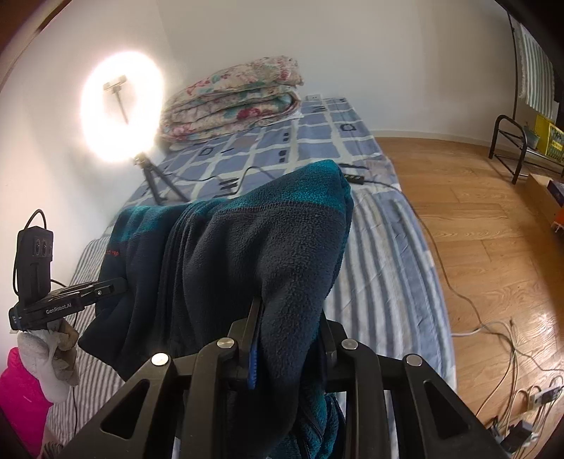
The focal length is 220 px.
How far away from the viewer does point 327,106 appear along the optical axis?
0.952m

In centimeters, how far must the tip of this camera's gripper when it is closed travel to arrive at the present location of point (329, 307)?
17.3

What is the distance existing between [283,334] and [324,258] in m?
0.037

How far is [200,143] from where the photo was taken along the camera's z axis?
930 mm

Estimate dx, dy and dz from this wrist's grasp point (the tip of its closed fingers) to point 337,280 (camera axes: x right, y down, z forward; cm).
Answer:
(7.9, 2.0, 17.9)

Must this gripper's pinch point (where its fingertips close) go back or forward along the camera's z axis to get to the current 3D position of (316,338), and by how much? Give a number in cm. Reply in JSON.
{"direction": "back", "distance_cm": 4.5}

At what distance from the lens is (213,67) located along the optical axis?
3.446ft

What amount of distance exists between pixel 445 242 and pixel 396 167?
54.7 centimetres

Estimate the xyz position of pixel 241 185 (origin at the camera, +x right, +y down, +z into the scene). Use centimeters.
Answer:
(-11.2, -15.2, 56.3)

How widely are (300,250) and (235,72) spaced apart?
0.962m

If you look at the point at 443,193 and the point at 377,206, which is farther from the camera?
the point at 443,193

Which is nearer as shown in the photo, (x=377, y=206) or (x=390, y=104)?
(x=377, y=206)

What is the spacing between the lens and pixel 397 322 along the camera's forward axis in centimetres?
24.0

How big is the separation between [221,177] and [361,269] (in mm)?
496

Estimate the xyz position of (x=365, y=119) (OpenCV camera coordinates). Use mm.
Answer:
(579, -860, 1281)

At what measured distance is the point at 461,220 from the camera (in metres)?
0.701

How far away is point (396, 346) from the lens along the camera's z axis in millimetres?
220

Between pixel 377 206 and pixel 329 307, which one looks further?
pixel 377 206

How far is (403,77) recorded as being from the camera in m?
0.978

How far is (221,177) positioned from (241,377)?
63.7 cm

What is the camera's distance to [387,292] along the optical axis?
0.897ft

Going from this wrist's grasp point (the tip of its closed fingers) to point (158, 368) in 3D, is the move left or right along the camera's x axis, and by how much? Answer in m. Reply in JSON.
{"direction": "left", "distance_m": 0.044}

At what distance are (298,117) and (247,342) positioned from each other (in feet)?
3.309

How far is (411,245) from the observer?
0.319 metres

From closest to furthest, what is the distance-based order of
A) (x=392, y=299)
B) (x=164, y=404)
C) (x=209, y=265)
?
(x=164, y=404) → (x=209, y=265) → (x=392, y=299)

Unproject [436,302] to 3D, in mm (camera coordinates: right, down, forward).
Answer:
(221, 87, 248)

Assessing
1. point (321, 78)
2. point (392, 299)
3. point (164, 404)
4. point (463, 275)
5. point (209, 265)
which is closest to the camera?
point (164, 404)
